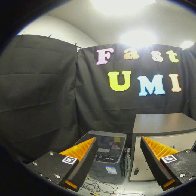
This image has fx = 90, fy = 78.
How far back from the lens is the spot at x=115, y=64?
[A] 1706 millimeters
[B] 1042 millimeters
[B] 1042 millimeters

How far back from the lens is the spot at x=181, y=87?
[A] 188 millimeters
[B] 378 millimeters
[C] 757 millimeters
[C] 757 millimeters

How far back from the lens is the spot at x=79, y=80?
[A] 1909 millimeters
[B] 1059 millimeters
[B] 1059 millimeters

How far back from the lens is the spot at x=158, y=100?
[A] 860 millimeters
[B] 4067 millimeters
[C] 1870 millimeters
[D] 395 millimeters
[A] 860 millimeters

How far back from the lens is the spot at x=66, y=95?
[A] 1901 millimeters
[B] 995 millimeters
[C] 3635 millimeters
[B] 995 millimeters

